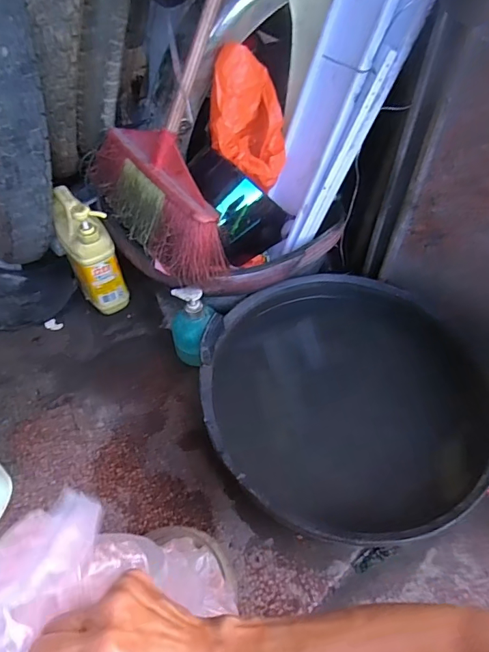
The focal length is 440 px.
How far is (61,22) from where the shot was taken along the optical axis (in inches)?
24.43

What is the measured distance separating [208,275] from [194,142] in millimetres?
319

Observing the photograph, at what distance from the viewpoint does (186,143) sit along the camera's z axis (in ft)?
2.71

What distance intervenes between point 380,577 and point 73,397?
0.57 meters

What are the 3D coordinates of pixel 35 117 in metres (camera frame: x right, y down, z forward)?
(-0.299, -0.297, 0.628)

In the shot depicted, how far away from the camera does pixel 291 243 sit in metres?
0.80

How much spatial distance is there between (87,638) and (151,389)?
1.796 ft

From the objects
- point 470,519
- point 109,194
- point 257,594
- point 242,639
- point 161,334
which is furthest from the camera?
point 161,334

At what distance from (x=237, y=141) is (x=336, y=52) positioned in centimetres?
21.1

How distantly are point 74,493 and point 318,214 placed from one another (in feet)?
2.02

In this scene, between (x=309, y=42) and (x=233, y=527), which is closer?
(x=233, y=527)

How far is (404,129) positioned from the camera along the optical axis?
629 mm

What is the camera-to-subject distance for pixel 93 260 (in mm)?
749

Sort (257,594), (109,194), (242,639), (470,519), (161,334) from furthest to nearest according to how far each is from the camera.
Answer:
(161,334), (109,194), (470,519), (257,594), (242,639)

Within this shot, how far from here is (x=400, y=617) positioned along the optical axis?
0.988ft

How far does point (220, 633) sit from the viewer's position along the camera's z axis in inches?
11.38

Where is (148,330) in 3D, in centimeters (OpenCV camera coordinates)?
(-19.0, 0.9, 87.3)

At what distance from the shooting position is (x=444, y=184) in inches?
24.38

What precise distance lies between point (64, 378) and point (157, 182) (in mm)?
390

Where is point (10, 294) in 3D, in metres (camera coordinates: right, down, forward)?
(-0.480, -0.064, 0.904)

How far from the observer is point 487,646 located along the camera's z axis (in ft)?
0.92

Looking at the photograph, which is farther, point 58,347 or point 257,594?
point 58,347
